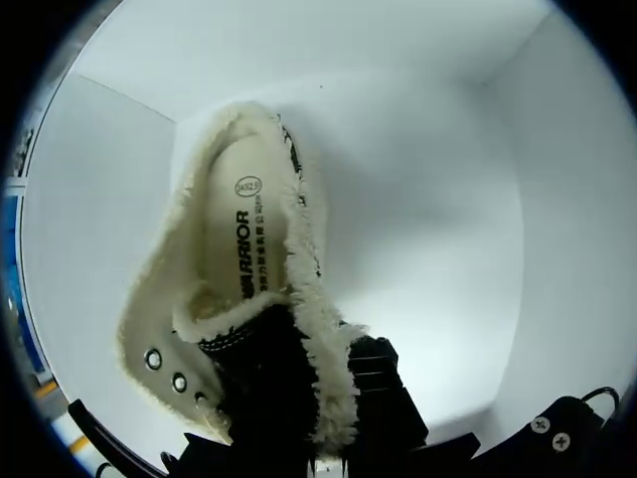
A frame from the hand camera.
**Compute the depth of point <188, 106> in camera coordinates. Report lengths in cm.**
13.0 cm

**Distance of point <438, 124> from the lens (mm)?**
119 mm

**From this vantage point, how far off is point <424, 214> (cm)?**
12.4 cm

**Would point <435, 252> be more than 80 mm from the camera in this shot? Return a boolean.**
true

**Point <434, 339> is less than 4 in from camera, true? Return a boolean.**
false

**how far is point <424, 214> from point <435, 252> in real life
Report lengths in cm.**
2.6 cm

